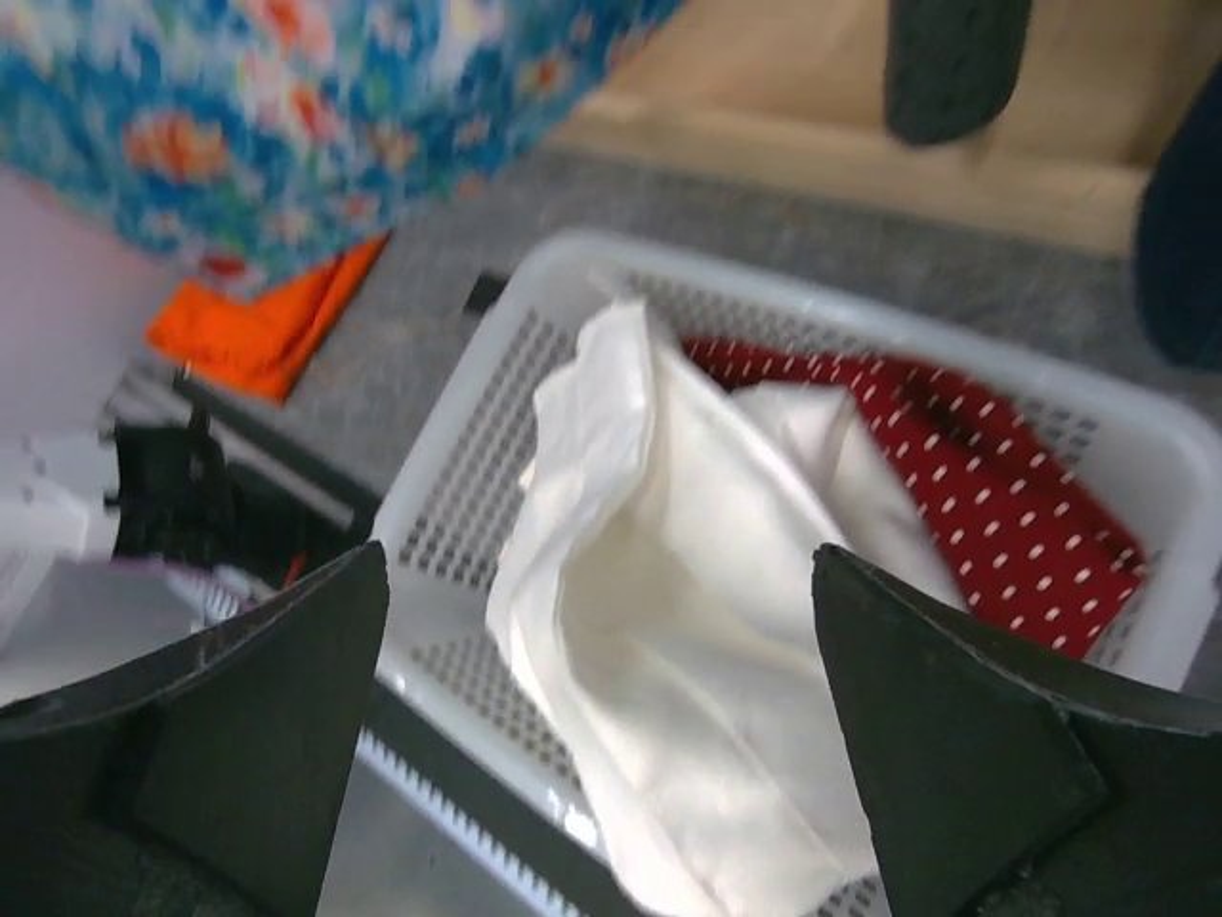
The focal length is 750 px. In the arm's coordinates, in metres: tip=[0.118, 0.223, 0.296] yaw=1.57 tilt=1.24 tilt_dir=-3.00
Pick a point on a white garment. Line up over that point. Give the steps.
White garment: at (652, 616)
Where the gripper would land: (759, 638)
Gap right in the picture ≈ -0.040 m
Gap up in the picture ≈ 0.011 m
Picture right, in the arm's axes = (cos(yaw), sin(yaw)) = (cos(1.57), sin(1.57)) = (0.001, 1.000)
Picture up, in the arm's axes = (-sin(yaw), cos(yaw)) = (-1.000, 0.001)
Move = gap right · picture right + gap up · picture up = -0.040 · (0.001, 1.000) + 0.011 · (-1.000, 0.001) = (-0.011, -0.040) m
Goal = tip + move = (0.118, 0.223) + (-0.011, -0.040) = (0.107, 0.183) m
Length of the move = √((-0.011)² + (-0.040)²) = 0.041 m
Lined up before moving (within 0.02 m)? 0.041 ≥ 0.02, so no
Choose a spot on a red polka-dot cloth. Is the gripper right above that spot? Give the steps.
Red polka-dot cloth: at (1041, 562)
Where the gripper would land: (759, 638)
Gap right in the picture ≈ 0.100 m
Gap up in the picture ≈ 0.024 m
Picture right, in the arm's axes = (cos(yaw), sin(yaw)) = (cos(1.57), sin(1.57)) = (0.001, 1.000)
Picture up, in the arm's axes = (-sin(yaw), cos(yaw)) = (-1.000, 0.001)
Move = gap right · picture right + gap up · picture up = 0.100 · (0.001, 1.000) + 0.024 · (-1.000, 0.001) = (-0.024, 0.100) m
Goal = tip + move = (0.118, 0.223) + (-0.024, 0.100) = (0.094, 0.323) m
Length of the move = √((-0.024)² + 0.100²) = 0.103 m
Lined up (within 0.02 m)? 0.103 ≥ 0.02, so no
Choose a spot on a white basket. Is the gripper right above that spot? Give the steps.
White basket: at (1148, 457)
Where the gripper would land: (759, 638)
Gap right in the picture ≈ 0.145 m
Gap up in the picture ≈ 0.064 m
Picture right, in the arm's axes = (cos(yaw), sin(yaw)) = (cos(1.57), sin(1.57)) = (0.001, 1.000)
Picture up, in the arm's axes = (-sin(yaw), cos(yaw)) = (-1.000, 0.001)
Move = gap right · picture right + gap up · picture up = 0.145 · (0.001, 1.000) + 0.064 · (-1.000, 0.001) = (-0.064, 0.145) m
Goal = tip + move = (0.118, 0.223) + (-0.064, 0.145) = (0.054, 0.368) m
Length of the move = √((-0.064)² + 0.145²) = 0.158 m
Lined up (within 0.02 m)? 0.158 ≥ 0.02, so no
